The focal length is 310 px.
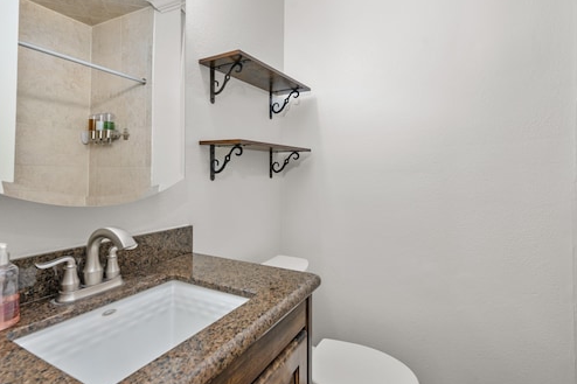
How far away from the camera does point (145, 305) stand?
84cm

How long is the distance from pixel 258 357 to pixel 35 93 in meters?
0.82

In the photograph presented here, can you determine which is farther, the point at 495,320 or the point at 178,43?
the point at 495,320

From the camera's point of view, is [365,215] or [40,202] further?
[365,215]

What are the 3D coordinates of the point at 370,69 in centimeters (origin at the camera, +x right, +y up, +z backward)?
(42, 63, -154)

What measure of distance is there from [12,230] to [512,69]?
1772 mm

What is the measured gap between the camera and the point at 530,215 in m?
1.27

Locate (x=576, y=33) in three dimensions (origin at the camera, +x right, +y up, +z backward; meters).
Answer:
(1.10, 0.61, -1.18)

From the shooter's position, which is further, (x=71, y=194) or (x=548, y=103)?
(x=548, y=103)

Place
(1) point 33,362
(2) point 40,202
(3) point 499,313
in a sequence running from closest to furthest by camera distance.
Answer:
(1) point 33,362, (2) point 40,202, (3) point 499,313

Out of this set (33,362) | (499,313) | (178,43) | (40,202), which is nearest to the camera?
(33,362)

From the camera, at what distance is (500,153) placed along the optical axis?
1312 millimetres

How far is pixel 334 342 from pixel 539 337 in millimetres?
820

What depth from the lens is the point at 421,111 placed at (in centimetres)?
144

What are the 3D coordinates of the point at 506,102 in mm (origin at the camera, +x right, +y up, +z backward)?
(908, 379, -1290)

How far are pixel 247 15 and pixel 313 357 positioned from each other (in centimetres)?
163

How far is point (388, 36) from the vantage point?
149cm

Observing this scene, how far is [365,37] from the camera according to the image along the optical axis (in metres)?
1.54

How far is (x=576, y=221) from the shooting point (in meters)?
1.22

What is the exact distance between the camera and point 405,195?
1486 mm

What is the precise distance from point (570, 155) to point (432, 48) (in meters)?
0.70

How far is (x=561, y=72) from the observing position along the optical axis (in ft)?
3.95

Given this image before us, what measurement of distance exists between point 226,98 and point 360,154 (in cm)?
73
